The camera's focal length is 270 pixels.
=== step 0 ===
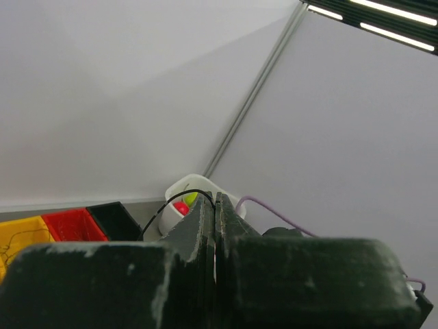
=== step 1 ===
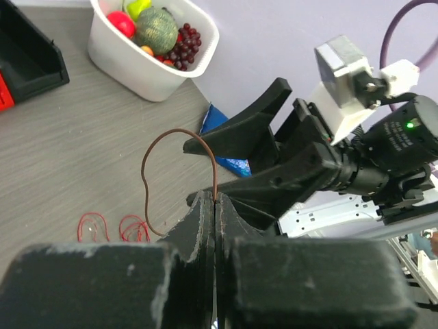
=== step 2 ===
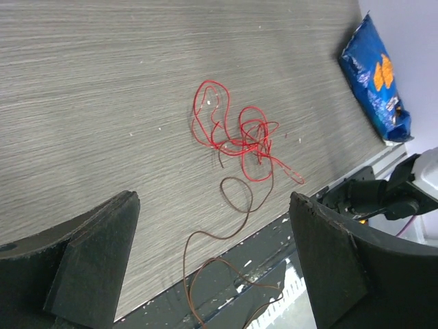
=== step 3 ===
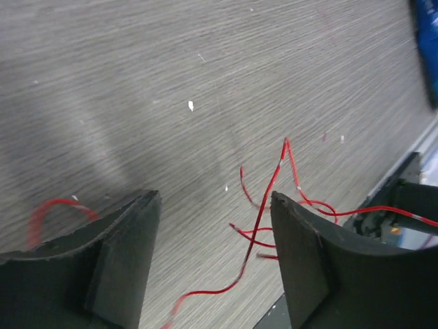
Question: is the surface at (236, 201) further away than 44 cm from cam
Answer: Nope

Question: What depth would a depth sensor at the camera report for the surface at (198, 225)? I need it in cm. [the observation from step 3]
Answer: 18 cm

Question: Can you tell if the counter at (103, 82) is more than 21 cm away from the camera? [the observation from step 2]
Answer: Yep

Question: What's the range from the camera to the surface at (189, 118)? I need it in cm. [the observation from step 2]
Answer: 33 cm

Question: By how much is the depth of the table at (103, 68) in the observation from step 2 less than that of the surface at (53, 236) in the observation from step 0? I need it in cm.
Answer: 40 cm

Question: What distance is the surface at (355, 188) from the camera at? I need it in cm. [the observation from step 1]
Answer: 27 cm

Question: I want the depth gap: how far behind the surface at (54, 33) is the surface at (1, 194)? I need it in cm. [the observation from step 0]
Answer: 15 cm

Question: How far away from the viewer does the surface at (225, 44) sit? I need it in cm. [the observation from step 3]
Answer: 17 cm

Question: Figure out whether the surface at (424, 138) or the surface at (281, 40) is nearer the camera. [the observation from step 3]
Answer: The surface at (281, 40)

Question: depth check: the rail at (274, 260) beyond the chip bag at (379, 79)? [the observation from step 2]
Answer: Nope

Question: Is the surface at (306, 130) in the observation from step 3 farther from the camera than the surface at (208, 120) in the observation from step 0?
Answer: Nope

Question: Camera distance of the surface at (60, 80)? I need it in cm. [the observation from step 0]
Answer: 66 cm

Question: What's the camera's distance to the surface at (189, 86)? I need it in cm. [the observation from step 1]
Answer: 84 cm

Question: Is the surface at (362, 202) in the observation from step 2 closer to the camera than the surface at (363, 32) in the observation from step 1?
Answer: Yep

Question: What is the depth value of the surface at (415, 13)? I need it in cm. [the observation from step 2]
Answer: 60 cm

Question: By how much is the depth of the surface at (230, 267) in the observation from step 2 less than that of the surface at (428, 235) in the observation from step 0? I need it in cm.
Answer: 40 cm

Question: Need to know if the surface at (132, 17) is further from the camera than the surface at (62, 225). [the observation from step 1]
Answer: Yep

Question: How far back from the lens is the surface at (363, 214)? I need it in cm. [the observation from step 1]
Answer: 51 cm

